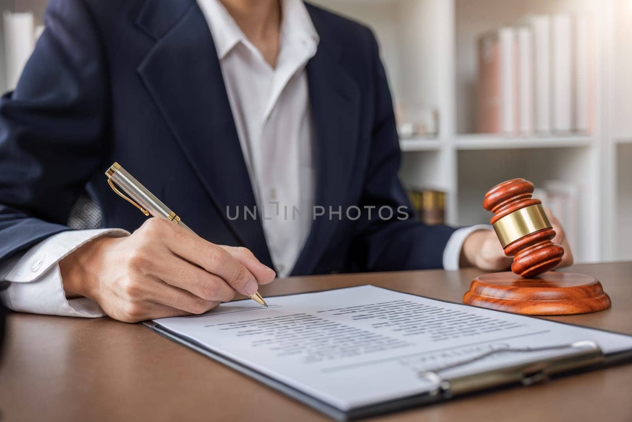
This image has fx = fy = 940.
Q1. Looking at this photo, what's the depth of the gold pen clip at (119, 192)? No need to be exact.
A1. Approximately 61cm

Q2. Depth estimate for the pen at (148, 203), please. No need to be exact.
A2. Approximately 59cm

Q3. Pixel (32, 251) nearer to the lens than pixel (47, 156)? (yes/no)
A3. Yes

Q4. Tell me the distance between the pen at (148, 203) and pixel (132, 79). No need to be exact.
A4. Approximately 26cm

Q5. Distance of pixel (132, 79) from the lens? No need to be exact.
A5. Approximately 82cm

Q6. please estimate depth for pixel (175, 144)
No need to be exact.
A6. Approximately 83cm

